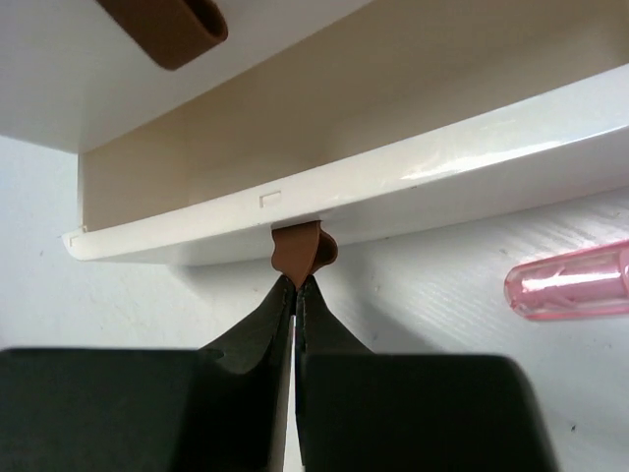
> Calculate the distance from pixel column 398, row 186 to pixel column 47, row 109.
(1) 7.7 cm
(2) 14.0 cm
(3) 25.6 cm
(2) 14.0 cm
> Would pixel column 143, row 130 be more than 8.8 cm from the camera in this shot?
(1) Yes
(2) No
(1) Yes
> Please estimate how far pixel column 143, row 130 lies from pixel column 465, row 215.
(1) 33.9 cm
(2) 9.5 cm
(3) 18.0 cm
(3) 18.0 cm
